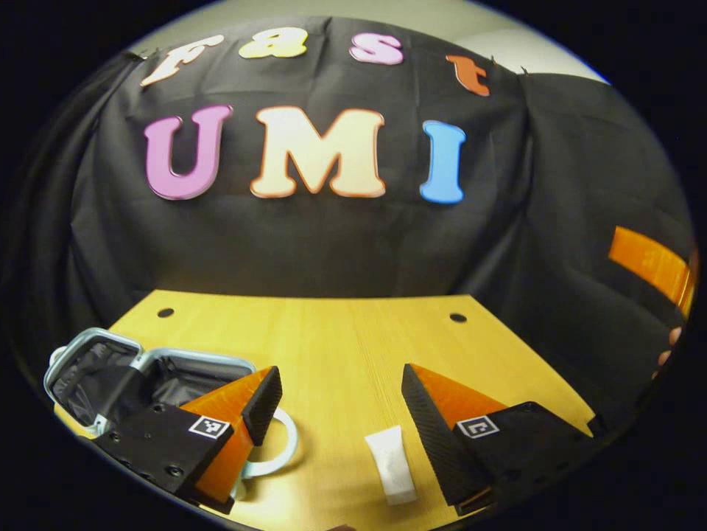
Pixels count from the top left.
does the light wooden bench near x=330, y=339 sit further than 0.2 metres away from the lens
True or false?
True
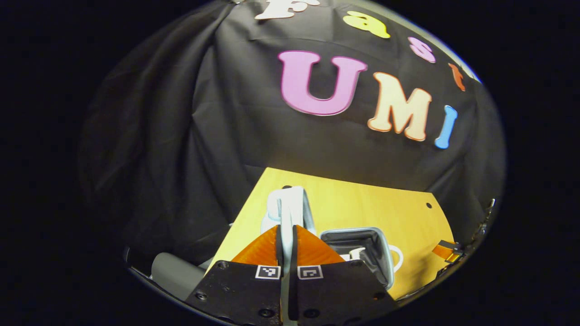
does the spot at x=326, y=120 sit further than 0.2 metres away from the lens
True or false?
True
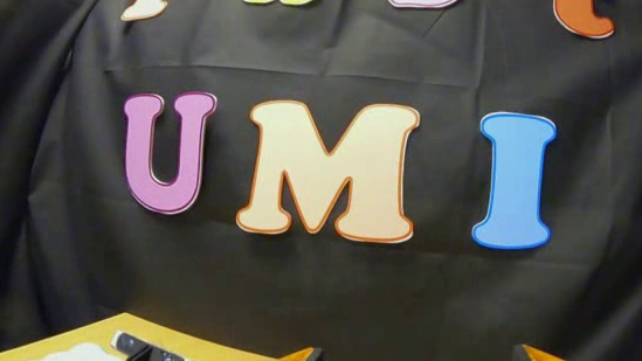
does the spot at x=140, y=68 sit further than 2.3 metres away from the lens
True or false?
False
